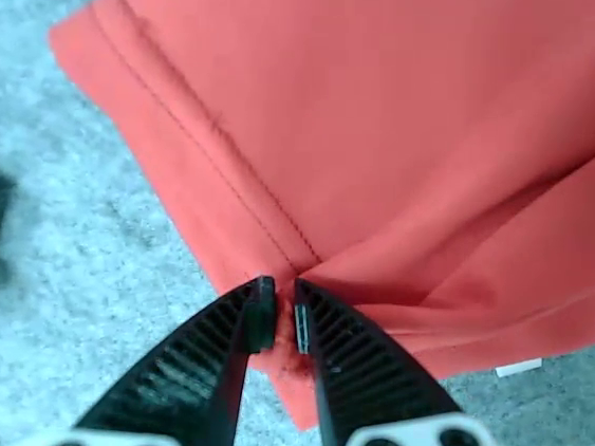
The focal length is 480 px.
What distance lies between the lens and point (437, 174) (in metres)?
0.12

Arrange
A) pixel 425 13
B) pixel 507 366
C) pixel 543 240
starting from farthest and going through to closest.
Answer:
pixel 507 366, pixel 543 240, pixel 425 13

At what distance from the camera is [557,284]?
0.434 ft

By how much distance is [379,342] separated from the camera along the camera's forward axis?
0.328ft

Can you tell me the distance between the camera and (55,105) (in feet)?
0.39

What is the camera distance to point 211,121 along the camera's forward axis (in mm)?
120

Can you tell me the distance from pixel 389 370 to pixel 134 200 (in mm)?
81

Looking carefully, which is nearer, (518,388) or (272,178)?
(272,178)

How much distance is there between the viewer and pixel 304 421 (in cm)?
16.4

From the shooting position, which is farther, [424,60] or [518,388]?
[518,388]

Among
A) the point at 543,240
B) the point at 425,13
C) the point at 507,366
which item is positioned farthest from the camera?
the point at 507,366

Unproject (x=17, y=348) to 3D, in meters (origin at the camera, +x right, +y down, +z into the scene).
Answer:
(-0.091, 0.040, 0.157)

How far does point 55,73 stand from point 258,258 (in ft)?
0.23

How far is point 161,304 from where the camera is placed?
0.488 feet

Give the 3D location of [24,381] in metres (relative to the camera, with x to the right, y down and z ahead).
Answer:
(-0.092, 0.053, 0.163)

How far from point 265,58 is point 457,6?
4.5 cm

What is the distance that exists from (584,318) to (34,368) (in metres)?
0.17

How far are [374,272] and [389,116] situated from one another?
0.04 m

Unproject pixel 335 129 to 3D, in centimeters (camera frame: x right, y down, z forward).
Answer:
(1.0, -2.4, 12.1)

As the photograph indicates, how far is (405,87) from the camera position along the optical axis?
0.12m

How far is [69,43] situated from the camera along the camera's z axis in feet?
0.37

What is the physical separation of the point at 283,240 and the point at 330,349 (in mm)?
40

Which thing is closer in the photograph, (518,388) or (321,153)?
(321,153)
